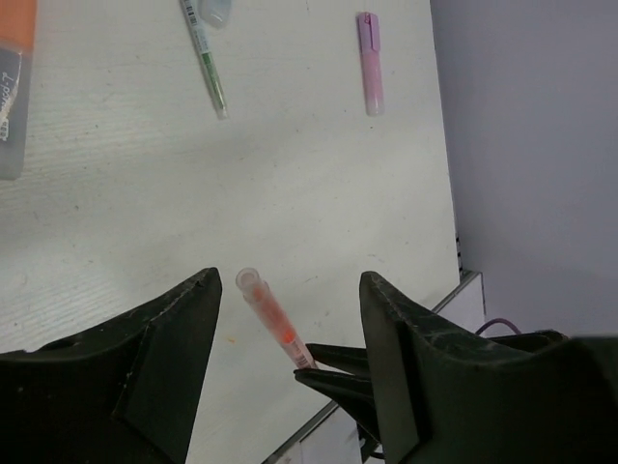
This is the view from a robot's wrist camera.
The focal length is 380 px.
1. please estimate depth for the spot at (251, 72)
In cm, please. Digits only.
34.9
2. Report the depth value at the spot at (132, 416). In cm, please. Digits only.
7.4
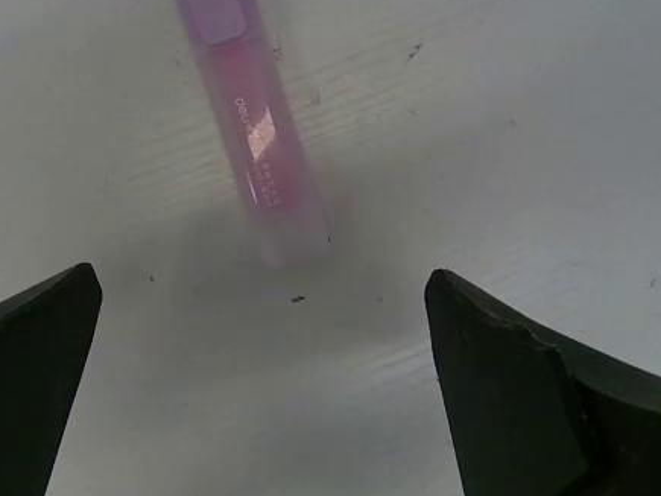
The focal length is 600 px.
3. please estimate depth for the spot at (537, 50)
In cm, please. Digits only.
19.8
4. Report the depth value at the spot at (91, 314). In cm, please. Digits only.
14.2
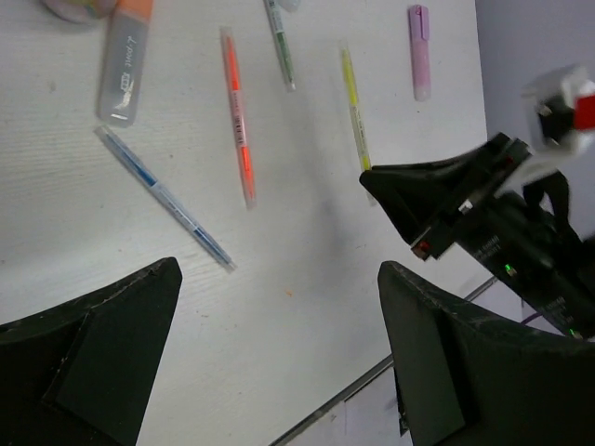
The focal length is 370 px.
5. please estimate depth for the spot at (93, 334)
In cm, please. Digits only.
8.7
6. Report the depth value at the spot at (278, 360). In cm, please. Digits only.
36.4
